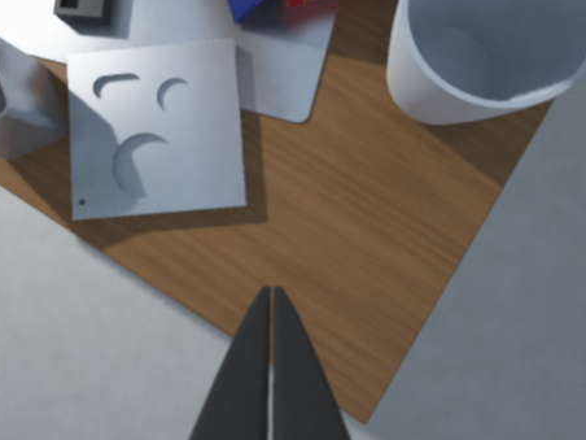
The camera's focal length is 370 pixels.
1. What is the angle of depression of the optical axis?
89 degrees
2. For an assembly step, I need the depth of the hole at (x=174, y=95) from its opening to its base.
3 mm
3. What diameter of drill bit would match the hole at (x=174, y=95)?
30 mm
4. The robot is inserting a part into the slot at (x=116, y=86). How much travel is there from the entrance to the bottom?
4 mm
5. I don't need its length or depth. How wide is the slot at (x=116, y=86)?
20 mm
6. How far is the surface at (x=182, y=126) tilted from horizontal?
0 degrees
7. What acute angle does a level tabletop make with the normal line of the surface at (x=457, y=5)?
12 degrees
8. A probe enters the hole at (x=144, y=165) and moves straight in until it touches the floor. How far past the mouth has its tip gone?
6 mm
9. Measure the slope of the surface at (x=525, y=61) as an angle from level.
79 degrees
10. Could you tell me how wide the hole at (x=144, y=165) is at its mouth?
52 mm
